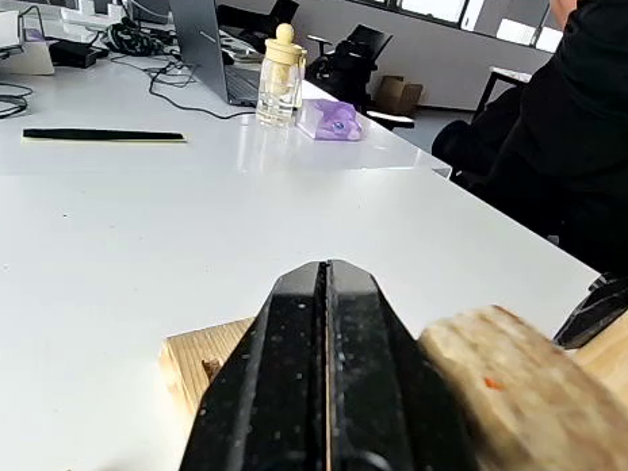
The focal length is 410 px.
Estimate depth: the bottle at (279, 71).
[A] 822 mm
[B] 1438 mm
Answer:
A
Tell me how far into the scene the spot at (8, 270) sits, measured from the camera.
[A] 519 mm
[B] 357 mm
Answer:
B
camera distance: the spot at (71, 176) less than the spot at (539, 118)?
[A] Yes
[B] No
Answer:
A
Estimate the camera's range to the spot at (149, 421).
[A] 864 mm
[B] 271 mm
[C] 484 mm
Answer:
B
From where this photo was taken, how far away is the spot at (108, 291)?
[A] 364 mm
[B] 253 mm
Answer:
A
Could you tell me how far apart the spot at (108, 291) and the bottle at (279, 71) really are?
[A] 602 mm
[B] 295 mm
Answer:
A
